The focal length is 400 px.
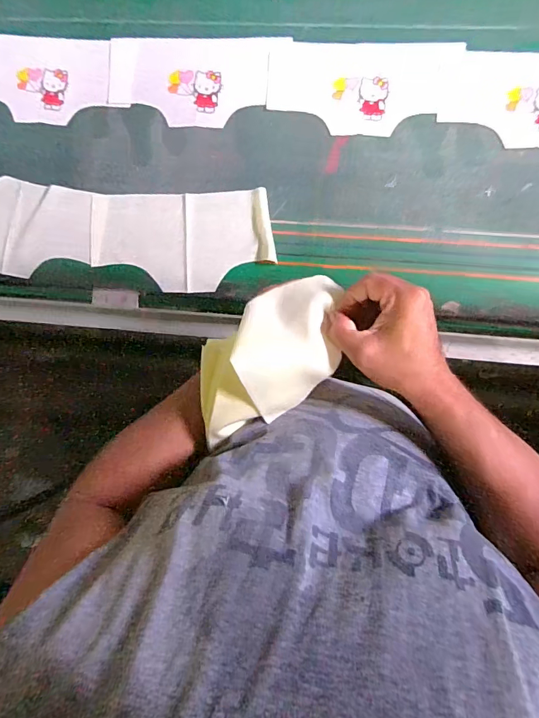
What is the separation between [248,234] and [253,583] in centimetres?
48.9

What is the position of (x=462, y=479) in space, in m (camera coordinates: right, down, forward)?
(0.194, 0.121, 0.403)

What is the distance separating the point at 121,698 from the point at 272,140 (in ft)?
2.15

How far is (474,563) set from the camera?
0.28 metres

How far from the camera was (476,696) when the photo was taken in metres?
0.21

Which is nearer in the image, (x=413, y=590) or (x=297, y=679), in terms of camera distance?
(x=297, y=679)

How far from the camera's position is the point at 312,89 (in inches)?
23.69

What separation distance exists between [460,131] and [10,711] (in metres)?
0.77

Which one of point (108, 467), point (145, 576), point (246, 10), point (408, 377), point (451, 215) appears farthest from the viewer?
point (246, 10)

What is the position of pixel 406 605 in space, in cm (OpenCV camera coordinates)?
(8.6, 15.4, 25.0)

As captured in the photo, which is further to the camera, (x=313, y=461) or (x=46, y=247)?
(x=46, y=247)

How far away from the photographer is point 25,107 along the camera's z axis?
0.64 m

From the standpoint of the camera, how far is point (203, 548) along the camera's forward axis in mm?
279

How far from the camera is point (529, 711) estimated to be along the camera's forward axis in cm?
20.9

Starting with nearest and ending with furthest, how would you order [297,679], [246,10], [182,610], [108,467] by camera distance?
[297,679] → [182,610] → [108,467] → [246,10]

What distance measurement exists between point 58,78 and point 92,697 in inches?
31.60

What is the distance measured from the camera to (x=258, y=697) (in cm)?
20.2

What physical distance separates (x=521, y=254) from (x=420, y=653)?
55.1 cm

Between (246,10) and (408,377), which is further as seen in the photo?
(246,10)

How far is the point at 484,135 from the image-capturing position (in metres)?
0.58

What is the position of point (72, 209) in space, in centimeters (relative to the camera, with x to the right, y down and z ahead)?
(-31.1, -23.6, 63.1)

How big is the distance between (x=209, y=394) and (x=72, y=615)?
0.667 feet

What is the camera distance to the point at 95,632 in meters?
0.24
